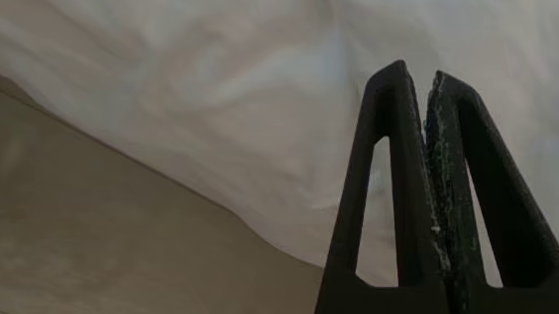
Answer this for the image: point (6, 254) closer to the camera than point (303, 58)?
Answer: No
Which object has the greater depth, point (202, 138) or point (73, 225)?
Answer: Point (73, 225)
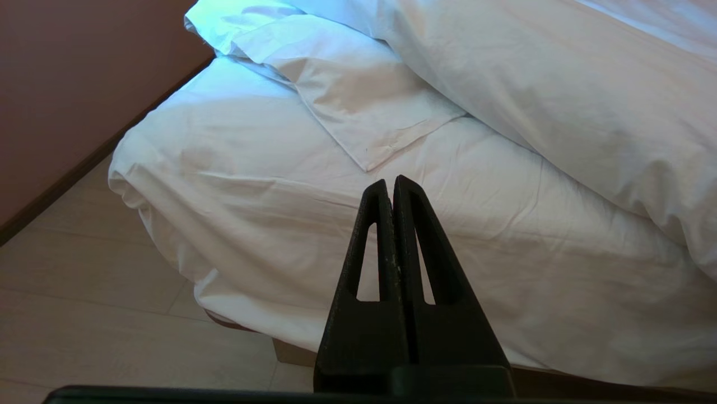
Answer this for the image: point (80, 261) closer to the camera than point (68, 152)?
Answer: Yes
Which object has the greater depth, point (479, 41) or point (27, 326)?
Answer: Point (27, 326)
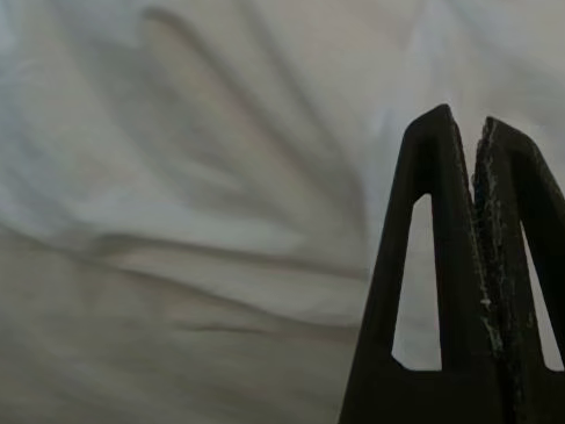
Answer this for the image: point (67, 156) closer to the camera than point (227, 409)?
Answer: Yes
